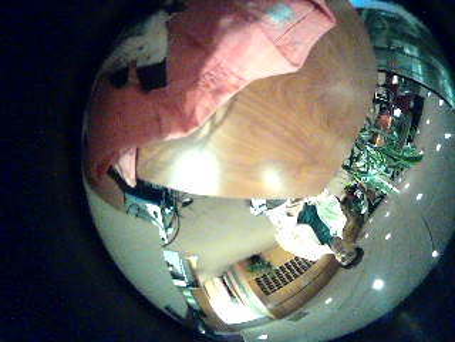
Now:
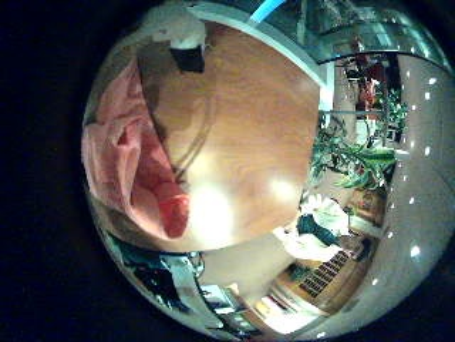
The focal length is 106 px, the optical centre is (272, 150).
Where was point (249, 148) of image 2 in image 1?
[346, 70]
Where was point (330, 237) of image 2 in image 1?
[326, 235]
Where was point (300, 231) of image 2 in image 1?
[299, 219]
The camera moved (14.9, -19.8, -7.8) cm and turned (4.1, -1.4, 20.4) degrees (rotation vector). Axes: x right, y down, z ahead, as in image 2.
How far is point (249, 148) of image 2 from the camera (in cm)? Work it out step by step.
Same point in image 1: (346, 70)
Lens distortion: too large to triangulate
Estimated depth: about 24.9 cm
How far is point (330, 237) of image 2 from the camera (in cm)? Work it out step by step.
Same point in image 1: (326, 235)
Lens distortion: too large to triangulate
Estimated depth: about 60.8 cm
